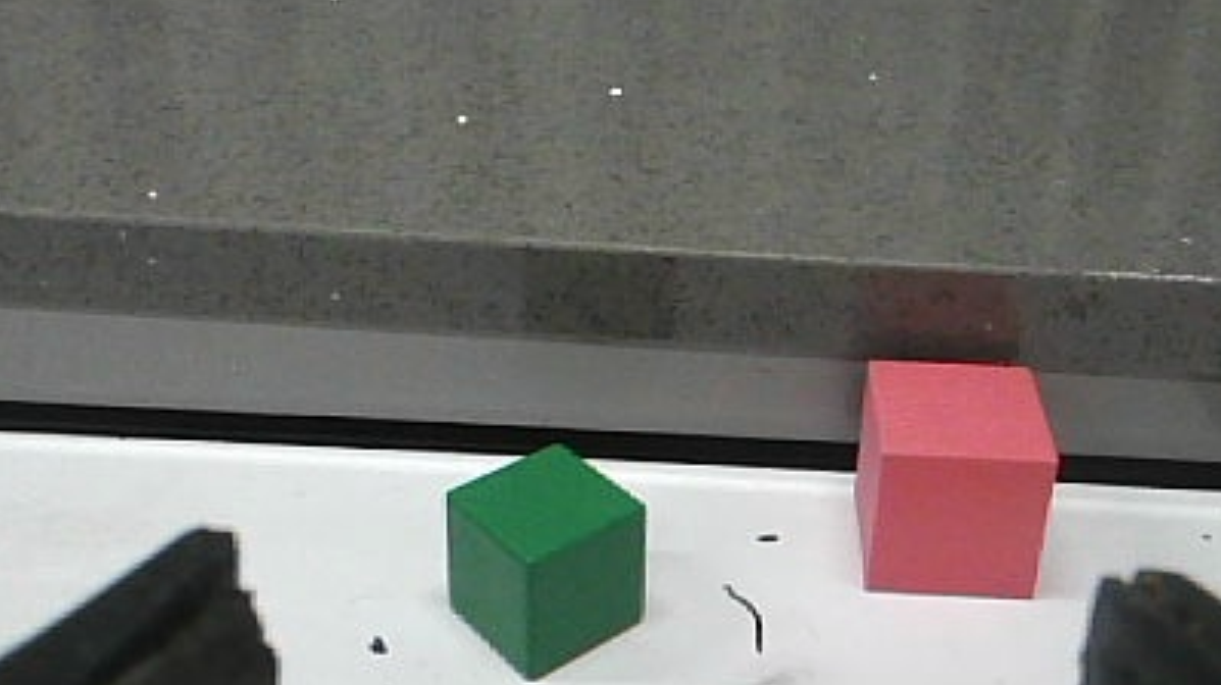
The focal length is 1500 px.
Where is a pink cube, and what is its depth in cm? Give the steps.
Pixel: (959, 454)
Edge pixels: (953, 591), (961, 365)
Span in pixels = sqrt((961 - 953)^2 + (591 - 365)^2) = 226 px
Actual span: about 8.0 cm
Distance = focal length * actual span / span in pixels = 1500 * 8.0 / 226 = 53.1 cm
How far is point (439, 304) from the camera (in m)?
0.56
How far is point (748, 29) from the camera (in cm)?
75.8
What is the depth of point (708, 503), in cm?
56.7
